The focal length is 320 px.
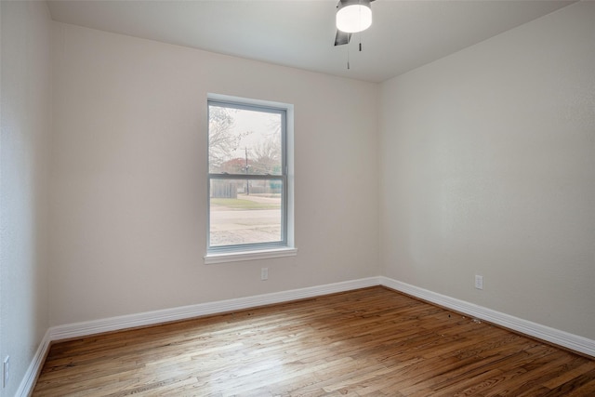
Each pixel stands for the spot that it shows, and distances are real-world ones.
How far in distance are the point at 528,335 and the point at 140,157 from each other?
3.70 metres

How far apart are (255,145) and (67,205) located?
6.02 ft

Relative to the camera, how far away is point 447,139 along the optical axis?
3406mm

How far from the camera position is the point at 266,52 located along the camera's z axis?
3.24 m

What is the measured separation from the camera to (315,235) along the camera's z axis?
3818 mm

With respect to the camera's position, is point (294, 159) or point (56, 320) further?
point (294, 159)

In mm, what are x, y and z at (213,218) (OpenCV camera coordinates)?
(-883, 205, 3389)

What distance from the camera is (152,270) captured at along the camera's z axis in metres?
2.98

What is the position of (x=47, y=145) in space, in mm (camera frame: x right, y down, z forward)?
(-1955, -415, 2529)

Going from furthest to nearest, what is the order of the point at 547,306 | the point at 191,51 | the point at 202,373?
the point at 191,51 > the point at 547,306 > the point at 202,373

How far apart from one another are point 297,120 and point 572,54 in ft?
7.98

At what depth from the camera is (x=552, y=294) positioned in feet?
8.48

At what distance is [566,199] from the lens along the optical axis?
2.50 metres

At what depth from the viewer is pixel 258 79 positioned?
3.47m

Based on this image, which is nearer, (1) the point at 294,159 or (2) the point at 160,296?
(2) the point at 160,296

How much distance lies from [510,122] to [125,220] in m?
3.53

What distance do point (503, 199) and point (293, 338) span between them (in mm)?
2229

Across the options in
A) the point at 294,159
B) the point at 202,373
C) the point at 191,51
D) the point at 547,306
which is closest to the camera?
the point at 202,373

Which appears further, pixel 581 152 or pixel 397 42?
pixel 397 42

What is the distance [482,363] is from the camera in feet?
7.50

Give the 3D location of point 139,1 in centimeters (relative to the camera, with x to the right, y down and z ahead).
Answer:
(-116, -145, 238)

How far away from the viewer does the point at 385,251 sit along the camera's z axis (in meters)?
4.21

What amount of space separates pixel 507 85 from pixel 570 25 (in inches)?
22.0
